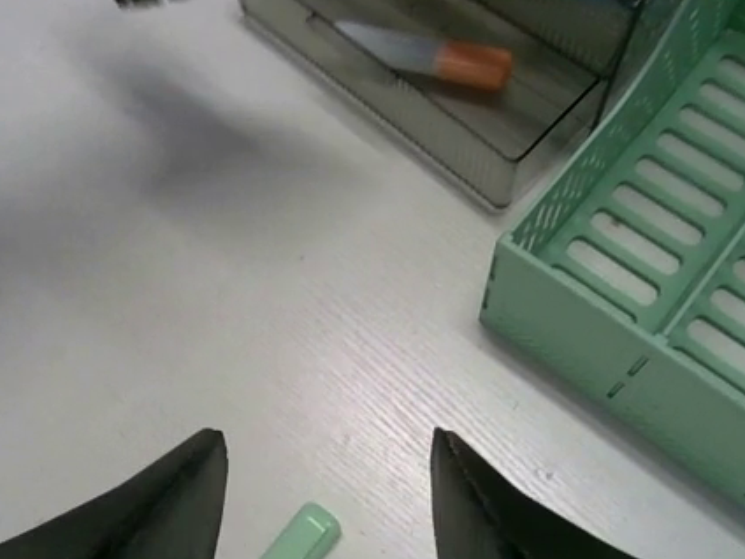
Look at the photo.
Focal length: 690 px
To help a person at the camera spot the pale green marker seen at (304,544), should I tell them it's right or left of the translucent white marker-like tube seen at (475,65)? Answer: left
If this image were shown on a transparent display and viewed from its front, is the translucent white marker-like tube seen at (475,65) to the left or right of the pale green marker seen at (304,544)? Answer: right
